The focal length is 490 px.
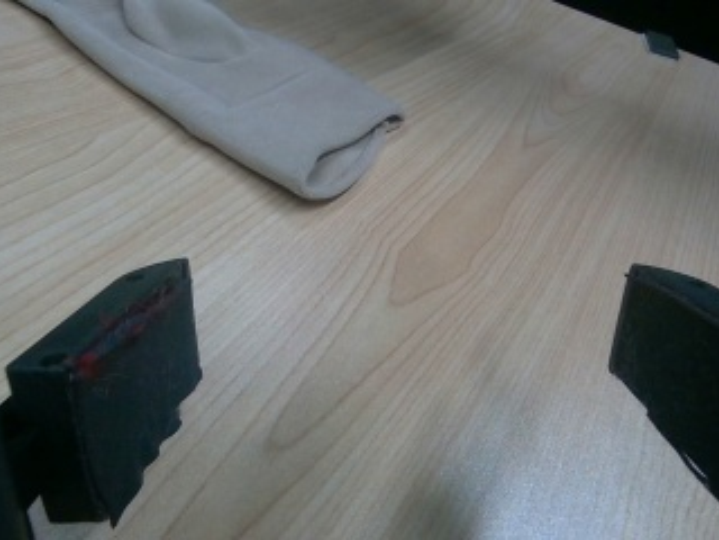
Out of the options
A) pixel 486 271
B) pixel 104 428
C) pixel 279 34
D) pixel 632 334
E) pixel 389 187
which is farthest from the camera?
pixel 279 34

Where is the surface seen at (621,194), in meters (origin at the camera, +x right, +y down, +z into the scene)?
(0.120, -0.035, 0.223)

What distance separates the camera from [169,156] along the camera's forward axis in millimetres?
187

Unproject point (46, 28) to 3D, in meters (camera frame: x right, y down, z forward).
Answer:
(-0.154, -0.119, 0.237)

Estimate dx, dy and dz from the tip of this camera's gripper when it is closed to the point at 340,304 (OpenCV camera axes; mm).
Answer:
(-16, 3, 39)

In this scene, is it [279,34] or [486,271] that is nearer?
[486,271]

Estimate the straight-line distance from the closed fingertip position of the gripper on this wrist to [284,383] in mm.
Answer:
41

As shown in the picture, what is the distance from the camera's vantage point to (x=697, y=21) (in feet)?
1.244

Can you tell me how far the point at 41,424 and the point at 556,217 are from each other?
19.2 cm

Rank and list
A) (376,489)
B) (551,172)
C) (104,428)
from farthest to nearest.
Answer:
(551,172), (376,489), (104,428)

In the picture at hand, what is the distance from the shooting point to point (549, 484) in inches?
4.89

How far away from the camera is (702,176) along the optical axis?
0.813ft

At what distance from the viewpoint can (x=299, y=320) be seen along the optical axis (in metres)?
0.146

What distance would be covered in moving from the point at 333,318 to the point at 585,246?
110mm

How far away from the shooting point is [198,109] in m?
0.201

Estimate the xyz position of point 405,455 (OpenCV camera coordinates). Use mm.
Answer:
(12, 47, 123)

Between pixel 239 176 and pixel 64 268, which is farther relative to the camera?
pixel 239 176

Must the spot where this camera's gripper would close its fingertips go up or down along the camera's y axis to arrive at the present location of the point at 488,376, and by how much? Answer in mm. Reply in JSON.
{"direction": "down", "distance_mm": 24}

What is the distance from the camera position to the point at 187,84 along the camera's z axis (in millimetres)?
214

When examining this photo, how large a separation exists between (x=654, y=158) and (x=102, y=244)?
0.849ft

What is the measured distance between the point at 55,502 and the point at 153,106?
0.182 m

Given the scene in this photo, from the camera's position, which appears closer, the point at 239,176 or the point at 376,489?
the point at 376,489

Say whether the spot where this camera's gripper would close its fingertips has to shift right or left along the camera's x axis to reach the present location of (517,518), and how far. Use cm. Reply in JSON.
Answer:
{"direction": "right", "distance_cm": 2.9}

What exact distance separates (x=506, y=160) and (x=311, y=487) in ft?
0.560

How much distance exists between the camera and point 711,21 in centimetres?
37.5

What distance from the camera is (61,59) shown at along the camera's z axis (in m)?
0.221

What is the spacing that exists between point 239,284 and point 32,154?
96 mm
